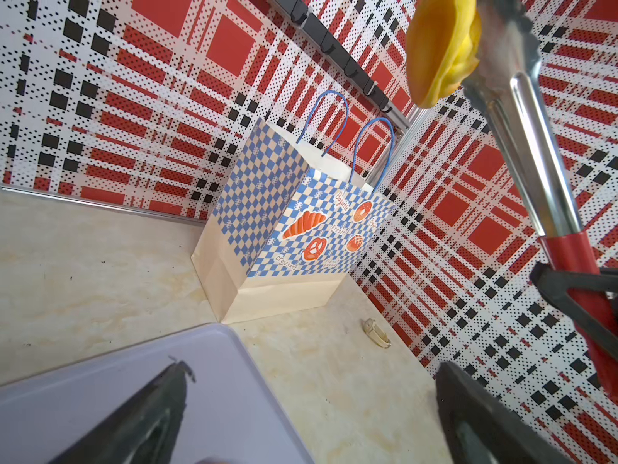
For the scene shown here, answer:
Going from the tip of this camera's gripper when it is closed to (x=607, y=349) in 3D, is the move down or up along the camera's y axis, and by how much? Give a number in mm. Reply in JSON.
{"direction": "down", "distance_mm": 26}

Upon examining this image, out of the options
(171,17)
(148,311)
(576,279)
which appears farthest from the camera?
(171,17)

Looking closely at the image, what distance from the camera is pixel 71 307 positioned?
1.046 ft

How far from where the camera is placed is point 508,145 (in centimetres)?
20.3

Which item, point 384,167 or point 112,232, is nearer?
point 112,232

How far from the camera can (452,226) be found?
71.5 centimetres

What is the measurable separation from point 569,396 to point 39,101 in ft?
3.522

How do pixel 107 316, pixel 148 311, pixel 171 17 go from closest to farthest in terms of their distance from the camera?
pixel 107 316, pixel 148 311, pixel 171 17

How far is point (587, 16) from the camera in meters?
0.579

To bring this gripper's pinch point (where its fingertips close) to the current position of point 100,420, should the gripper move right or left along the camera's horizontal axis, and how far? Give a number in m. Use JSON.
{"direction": "left", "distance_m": 0.199}

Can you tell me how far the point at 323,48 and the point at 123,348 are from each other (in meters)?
0.563

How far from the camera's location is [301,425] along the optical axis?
360 mm

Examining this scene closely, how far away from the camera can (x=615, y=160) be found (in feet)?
1.713

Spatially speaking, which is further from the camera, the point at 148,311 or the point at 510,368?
the point at 510,368

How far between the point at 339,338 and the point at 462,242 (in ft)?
1.354

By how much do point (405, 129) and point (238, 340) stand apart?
2.391ft

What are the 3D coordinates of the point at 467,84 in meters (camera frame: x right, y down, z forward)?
(0.137, -0.119, 0.223)

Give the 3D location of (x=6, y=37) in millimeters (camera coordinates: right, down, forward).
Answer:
(-399, -240, 347)

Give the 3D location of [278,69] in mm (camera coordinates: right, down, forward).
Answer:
(-63, -316, 541)

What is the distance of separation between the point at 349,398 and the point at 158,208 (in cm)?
53.9

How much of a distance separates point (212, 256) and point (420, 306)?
1.944 ft

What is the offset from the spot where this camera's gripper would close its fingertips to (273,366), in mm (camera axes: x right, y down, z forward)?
(-56, 146, 316)

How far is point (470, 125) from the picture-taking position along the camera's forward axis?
2.348ft

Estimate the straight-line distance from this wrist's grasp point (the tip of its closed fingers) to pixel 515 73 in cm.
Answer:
23.9

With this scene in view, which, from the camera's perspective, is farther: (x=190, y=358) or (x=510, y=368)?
(x=510, y=368)

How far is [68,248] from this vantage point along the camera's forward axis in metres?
0.378

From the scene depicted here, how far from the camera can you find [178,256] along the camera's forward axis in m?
0.485
